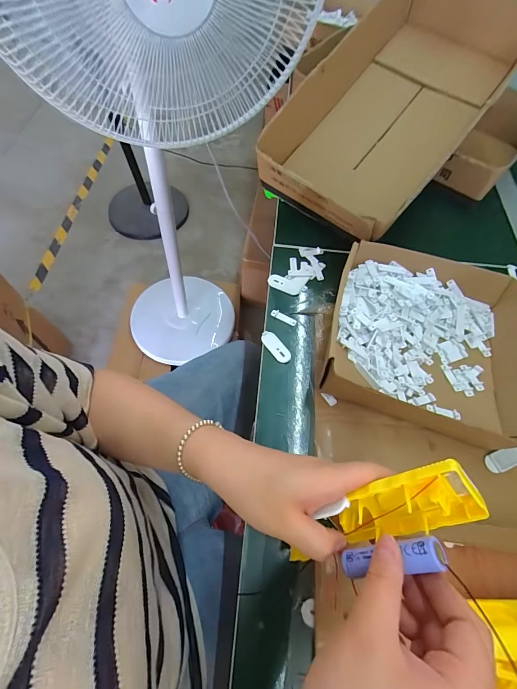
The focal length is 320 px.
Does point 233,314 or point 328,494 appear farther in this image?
point 233,314

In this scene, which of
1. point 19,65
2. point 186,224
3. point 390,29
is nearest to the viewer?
point 19,65

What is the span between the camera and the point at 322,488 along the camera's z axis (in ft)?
0.74

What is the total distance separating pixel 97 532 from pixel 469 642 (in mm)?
216

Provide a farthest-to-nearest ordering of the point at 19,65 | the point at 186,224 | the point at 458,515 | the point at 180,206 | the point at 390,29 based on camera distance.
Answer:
the point at 180,206, the point at 186,224, the point at 390,29, the point at 19,65, the point at 458,515

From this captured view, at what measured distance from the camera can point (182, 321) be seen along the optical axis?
111.7cm

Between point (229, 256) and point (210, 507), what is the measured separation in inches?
44.39

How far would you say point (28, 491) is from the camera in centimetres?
18.6

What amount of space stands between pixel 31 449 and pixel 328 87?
2.139 feet

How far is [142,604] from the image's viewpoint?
0.22m

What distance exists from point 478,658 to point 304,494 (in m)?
0.11

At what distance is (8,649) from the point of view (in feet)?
0.48

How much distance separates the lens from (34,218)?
1.46 metres

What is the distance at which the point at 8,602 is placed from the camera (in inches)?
6.12

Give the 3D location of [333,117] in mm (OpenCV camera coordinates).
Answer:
(127, -388, 547)

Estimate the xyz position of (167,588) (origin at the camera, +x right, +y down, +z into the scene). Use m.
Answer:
(-0.091, 0.246, 0.323)

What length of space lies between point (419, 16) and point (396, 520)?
77.8 centimetres

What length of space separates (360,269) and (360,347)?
0.372ft

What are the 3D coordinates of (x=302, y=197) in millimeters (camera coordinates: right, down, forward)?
(64, -213, 465)

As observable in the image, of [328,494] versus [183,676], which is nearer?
[328,494]

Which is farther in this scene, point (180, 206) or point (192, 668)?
point (180, 206)

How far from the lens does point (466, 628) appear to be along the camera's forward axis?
16.5cm

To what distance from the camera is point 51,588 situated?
0.17 meters
